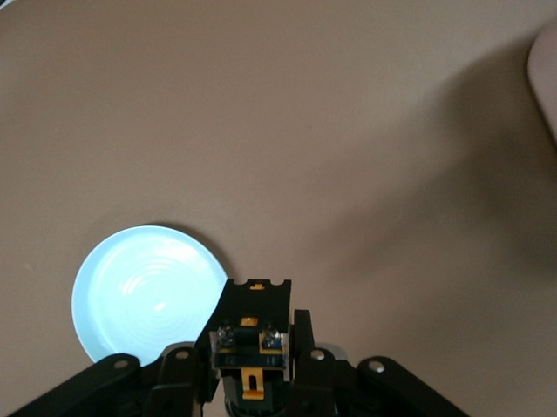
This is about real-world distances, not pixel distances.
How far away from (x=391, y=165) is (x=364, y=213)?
0.059 meters

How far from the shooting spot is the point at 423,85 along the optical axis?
1.180 ft

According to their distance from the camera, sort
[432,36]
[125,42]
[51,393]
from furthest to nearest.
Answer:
[125,42]
[432,36]
[51,393]

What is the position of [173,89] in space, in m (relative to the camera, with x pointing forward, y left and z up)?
(0.378, 0.117, 0.133)

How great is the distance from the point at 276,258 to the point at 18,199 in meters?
0.311

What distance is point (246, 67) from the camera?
372mm

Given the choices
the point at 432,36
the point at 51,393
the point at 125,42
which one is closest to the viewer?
the point at 51,393

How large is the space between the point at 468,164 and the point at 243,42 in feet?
0.910

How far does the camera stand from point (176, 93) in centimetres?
37.8

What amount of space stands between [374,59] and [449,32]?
83 mm

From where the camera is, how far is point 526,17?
35.0cm

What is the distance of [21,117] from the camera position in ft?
1.284

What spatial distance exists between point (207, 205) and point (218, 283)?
87 mm

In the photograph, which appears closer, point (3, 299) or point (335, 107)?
point (335, 107)

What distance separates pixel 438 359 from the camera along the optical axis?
36.9 cm

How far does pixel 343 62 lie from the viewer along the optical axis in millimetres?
364

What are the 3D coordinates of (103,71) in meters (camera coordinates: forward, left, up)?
(0.383, 0.198, 0.155)

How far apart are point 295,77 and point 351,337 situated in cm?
29.5

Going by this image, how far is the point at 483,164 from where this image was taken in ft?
1.176

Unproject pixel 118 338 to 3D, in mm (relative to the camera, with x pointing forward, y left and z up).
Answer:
(386, 184, -150)

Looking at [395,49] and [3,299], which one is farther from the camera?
[3,299]

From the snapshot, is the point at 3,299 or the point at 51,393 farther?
the point at 3,299

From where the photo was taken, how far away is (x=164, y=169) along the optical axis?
38.2cm
